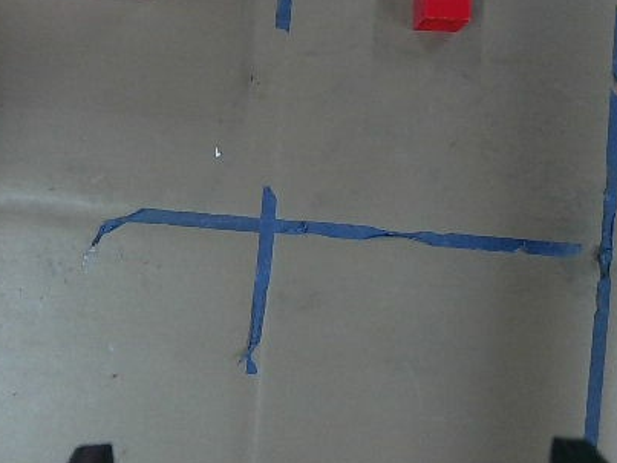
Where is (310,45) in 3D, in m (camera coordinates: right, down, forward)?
(0.001, -0.129, 0.484)

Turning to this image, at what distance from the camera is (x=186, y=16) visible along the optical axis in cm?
47.6

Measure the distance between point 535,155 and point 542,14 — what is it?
99mm

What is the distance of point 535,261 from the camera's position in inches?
19.82

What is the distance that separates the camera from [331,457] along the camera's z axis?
49.7 cm

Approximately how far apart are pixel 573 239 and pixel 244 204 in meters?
0.232

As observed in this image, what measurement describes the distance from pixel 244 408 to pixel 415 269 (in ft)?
0.499

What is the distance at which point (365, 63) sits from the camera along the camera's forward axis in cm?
48.8

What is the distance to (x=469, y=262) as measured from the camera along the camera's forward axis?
1.639 ft

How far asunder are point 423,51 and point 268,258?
179 millimetres

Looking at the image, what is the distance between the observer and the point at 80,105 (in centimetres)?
47.2

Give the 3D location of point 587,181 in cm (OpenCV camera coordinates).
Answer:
(19.6, -3.5, 50.4)

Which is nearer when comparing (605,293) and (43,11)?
(43,11)

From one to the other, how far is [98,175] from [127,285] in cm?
7.8

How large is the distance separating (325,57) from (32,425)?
0.320 metres

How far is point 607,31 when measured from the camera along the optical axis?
50.1 centimetres

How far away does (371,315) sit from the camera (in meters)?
0.496

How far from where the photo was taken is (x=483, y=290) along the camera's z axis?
1.644 ft

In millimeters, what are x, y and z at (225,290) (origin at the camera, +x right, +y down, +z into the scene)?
(-57, 40, 486)
